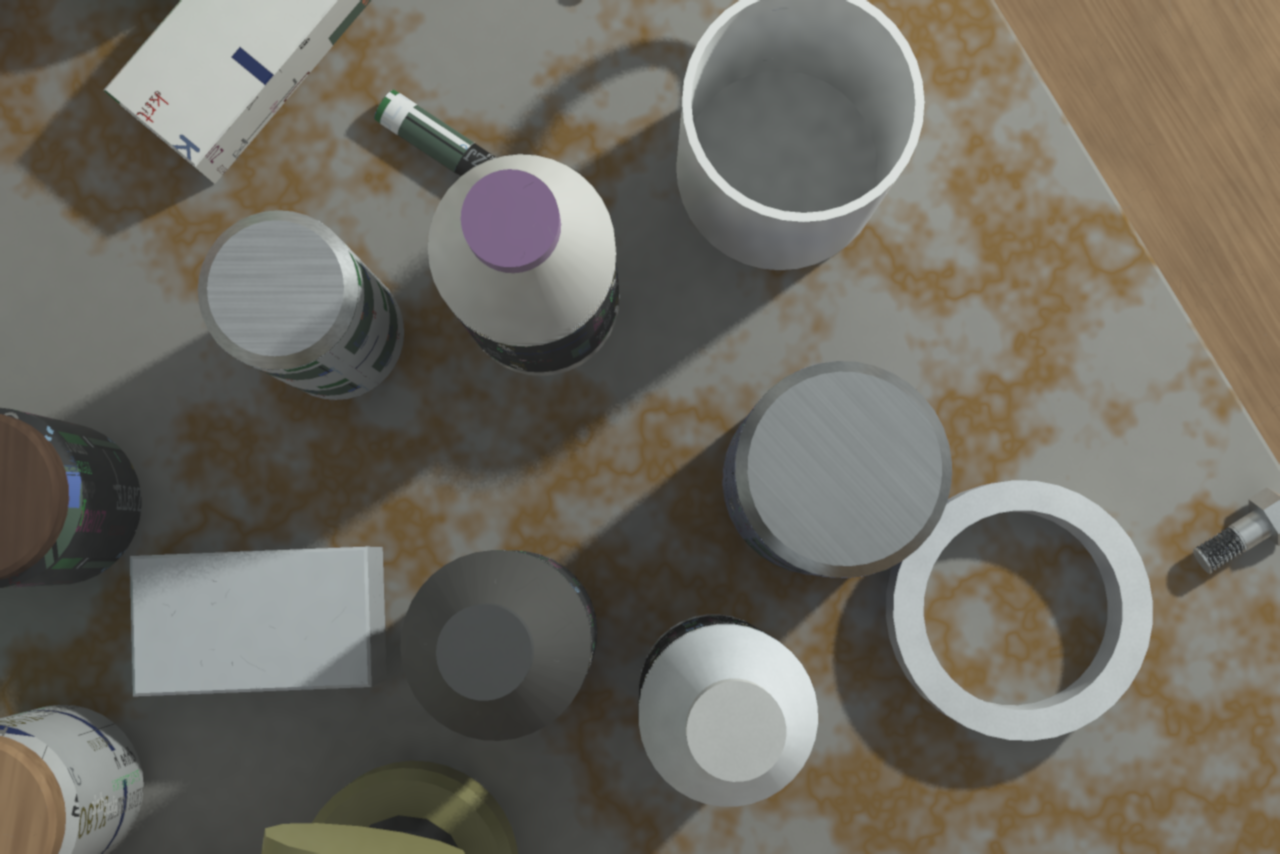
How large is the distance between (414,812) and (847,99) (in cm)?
32.4

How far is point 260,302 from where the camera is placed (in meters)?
0.642

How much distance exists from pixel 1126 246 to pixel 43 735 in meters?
0.450

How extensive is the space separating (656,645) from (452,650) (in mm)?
143

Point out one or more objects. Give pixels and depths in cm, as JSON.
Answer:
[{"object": "bottle", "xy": [725, 711], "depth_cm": 58.6}, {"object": "battery", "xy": [430, 134], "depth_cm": 76.7}]

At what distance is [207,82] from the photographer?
2.448ft

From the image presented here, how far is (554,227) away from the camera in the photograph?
592 mm

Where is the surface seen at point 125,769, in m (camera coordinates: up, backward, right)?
(-0.129, -0.737, -0.194)

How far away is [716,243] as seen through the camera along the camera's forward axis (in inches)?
30.23

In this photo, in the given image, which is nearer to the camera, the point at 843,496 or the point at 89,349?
the point at 843,496

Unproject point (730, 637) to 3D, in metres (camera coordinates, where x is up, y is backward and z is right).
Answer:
(-0.068, -0.635, 0.029)

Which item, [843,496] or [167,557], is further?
[167,557]

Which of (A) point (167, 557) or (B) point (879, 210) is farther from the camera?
(B) point (879, 210)

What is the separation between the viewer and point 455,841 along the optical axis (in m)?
0.728

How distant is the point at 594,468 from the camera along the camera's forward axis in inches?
30.41

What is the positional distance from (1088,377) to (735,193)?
0.629 feet

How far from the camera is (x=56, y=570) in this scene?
0.697 m

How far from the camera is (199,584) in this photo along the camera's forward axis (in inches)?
28.50
